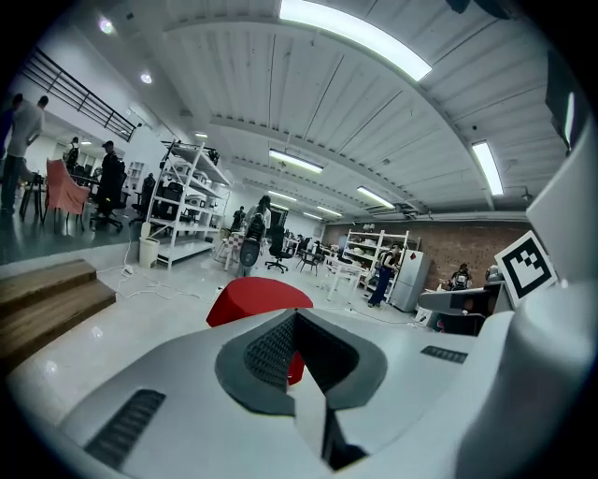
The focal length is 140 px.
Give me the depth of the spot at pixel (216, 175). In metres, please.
approx. 2.63 meters
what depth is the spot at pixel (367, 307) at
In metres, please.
approx. 2.54 meters
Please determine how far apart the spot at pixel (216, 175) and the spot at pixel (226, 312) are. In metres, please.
approx. 3.03 meters
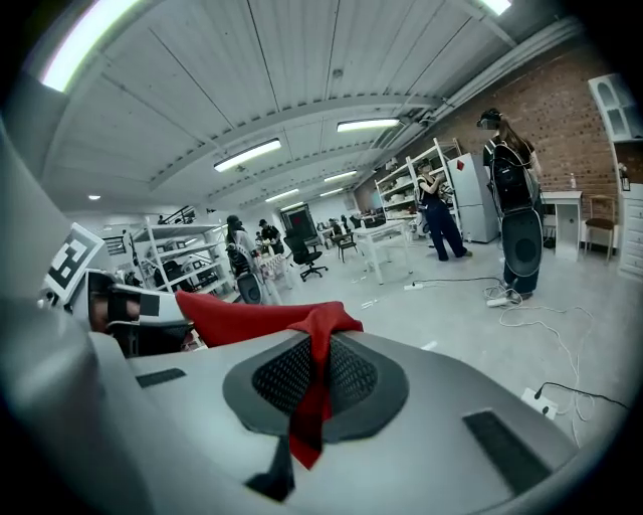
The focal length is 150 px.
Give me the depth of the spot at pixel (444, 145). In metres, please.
approx. 1.91 meters
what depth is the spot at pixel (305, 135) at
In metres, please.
approx. 2.44 meters
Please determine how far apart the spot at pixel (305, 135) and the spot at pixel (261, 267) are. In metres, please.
approx. 2.57 meters
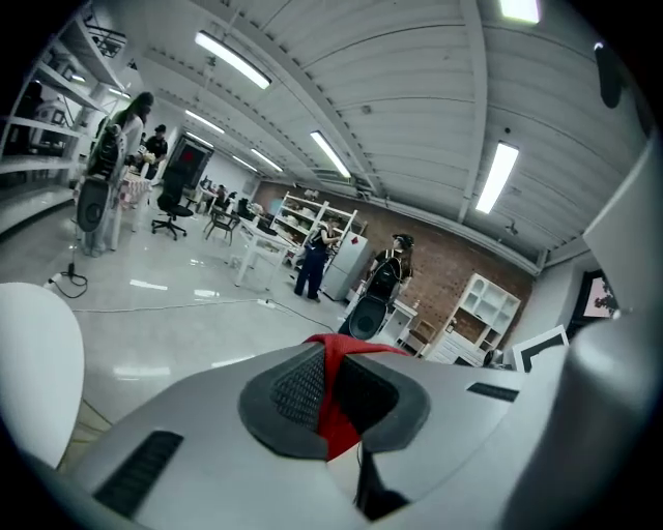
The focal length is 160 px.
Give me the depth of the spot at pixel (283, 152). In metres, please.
approx. 3.65 meters
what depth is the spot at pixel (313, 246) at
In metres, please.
approx. 2.47 meters
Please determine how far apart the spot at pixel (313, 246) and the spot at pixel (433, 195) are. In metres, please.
approx. 2.40 meters
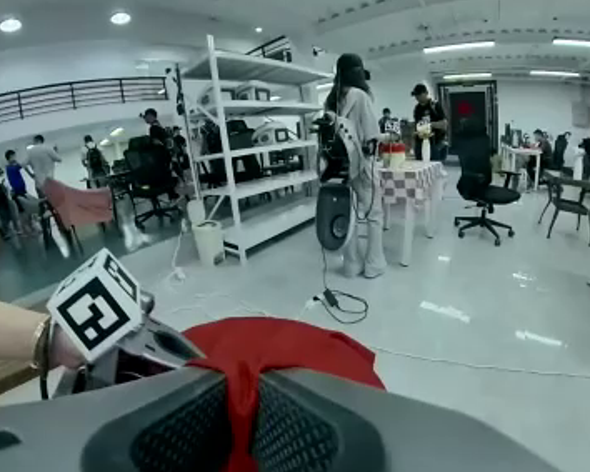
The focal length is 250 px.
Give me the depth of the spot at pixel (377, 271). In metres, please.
approx. 1.83 meters
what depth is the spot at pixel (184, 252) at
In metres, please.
approx. 2.27 meters
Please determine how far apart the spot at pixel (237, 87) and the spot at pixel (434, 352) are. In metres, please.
approx. 2.48 meters
